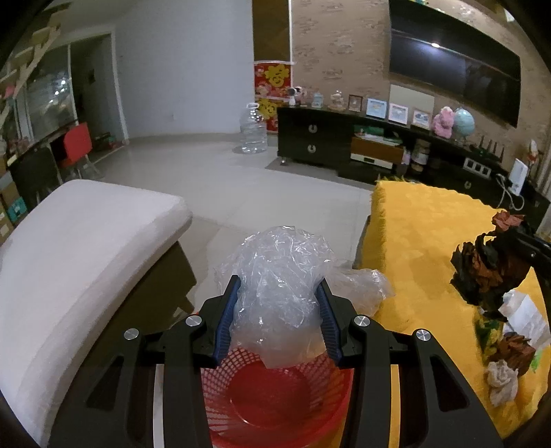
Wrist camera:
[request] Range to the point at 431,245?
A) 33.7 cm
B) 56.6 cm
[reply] A)
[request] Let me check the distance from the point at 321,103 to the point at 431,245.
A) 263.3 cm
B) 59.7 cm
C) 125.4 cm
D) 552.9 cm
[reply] C)
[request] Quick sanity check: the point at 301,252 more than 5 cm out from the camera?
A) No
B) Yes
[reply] B)
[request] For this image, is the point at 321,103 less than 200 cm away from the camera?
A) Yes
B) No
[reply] A)
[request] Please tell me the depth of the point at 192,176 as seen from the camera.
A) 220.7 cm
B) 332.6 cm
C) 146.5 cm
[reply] C)
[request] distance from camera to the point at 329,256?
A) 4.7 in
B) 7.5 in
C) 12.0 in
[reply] A)
